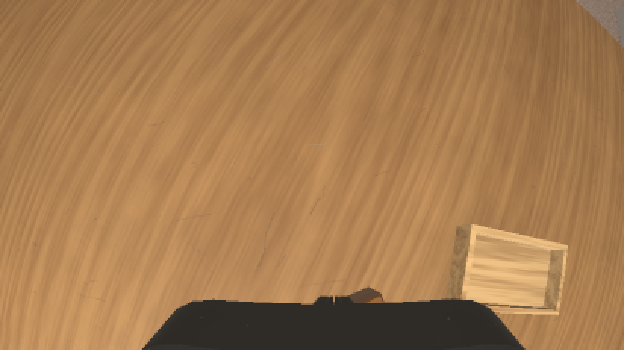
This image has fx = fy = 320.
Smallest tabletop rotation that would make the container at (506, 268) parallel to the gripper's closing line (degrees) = 11°
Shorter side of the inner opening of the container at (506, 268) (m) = 0.05 metres
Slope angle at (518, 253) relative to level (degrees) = 1°
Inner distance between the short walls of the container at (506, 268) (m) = 0.09 metres
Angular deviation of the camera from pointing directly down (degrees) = 13°
